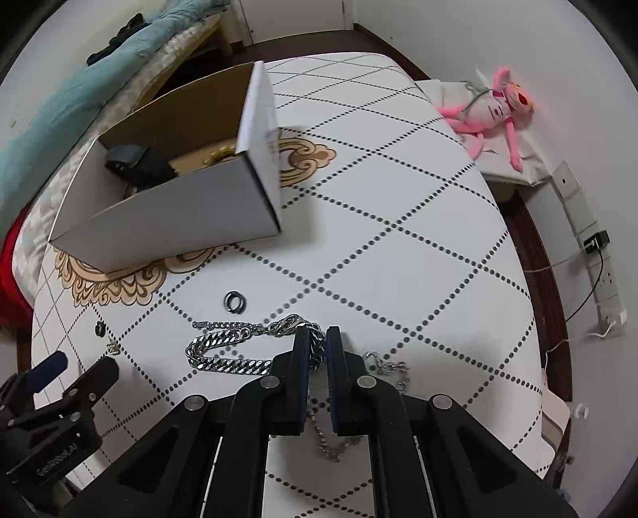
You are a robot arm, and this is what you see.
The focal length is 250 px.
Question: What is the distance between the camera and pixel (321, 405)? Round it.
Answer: 0.12 m

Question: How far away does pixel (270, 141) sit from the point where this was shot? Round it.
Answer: 0.15 m

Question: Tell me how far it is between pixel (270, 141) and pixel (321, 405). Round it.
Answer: 0.17 m

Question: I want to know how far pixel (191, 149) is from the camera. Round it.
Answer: 0.19 m

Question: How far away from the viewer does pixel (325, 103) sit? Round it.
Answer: 0.20 m

